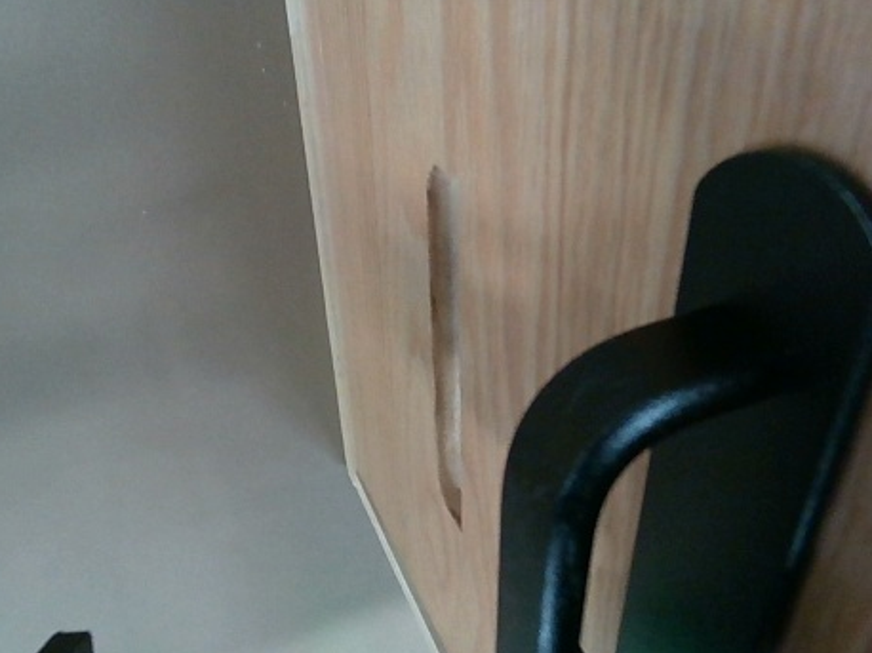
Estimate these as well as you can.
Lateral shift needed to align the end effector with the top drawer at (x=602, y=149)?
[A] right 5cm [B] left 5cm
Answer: A
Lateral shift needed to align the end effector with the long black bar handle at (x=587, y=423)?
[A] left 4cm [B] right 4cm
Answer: B
